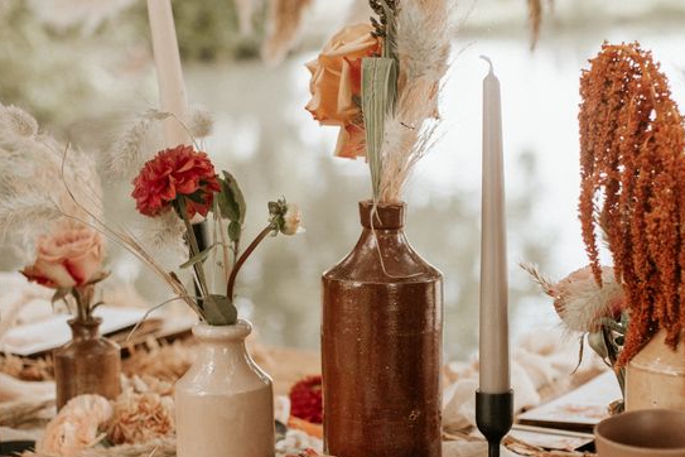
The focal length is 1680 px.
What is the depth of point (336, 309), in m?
1.218
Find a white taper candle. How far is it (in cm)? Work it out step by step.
Location: (493, 249)
Edge pixels: (488, 59), (493, 393)
Size in pixels = sqrt((493 - 488)**2 + (393 - 59)**2) = 334 px
Physical size ~ 24.1 cm
Depth = focal length * physical size / size in pixels = 1680 * 24.1 / 334 = 121.2 cm
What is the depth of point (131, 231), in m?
1.216
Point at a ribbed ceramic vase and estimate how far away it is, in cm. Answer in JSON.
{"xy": [384, 357], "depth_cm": 121.4}
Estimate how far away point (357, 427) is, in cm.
123.3
